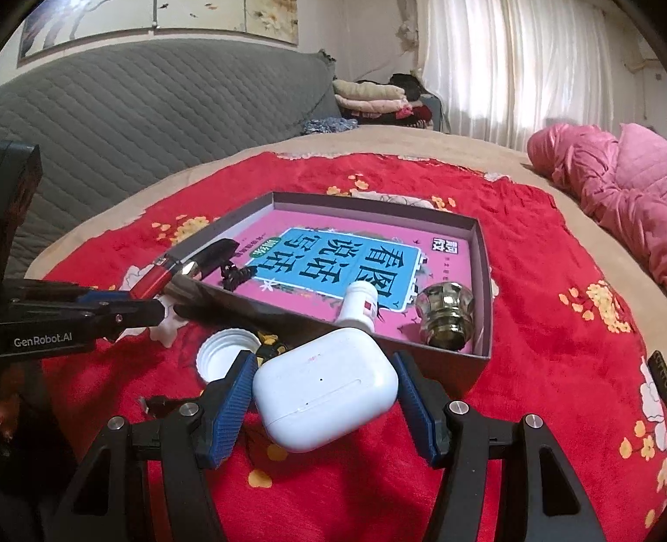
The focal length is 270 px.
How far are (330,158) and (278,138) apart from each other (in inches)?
27.19

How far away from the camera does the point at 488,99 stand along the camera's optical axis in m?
1.869

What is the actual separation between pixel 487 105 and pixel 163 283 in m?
2.876

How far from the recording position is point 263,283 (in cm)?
24.5

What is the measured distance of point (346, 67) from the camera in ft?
6.495

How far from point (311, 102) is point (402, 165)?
1.164 m

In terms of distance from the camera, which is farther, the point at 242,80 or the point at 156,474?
the point at 242,80

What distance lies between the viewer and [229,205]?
1.383ft

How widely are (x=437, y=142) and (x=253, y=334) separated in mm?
1235

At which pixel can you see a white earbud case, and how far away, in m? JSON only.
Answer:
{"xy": [324, 387], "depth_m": 0.094}

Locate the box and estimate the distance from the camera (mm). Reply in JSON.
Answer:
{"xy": [435, 363], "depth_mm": 141}

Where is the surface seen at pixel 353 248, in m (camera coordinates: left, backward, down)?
(-0.022, -0.293, -0.025)

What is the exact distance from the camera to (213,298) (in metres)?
0.200

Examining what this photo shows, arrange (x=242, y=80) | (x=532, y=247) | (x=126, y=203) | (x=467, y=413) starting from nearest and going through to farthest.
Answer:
(x=467, y=413) < (x=532, y=247) < (x=126, y=203) < (x=242, y=80)

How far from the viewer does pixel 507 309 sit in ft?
0.684

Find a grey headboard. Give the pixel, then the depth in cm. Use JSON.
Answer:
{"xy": [135, 113], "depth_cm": 54.8}

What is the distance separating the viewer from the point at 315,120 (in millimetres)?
1420

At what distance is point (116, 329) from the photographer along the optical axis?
12.0cm

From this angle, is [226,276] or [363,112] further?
[363,112]

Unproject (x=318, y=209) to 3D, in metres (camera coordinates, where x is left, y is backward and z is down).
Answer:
(0.021, -0.378, -0.089)
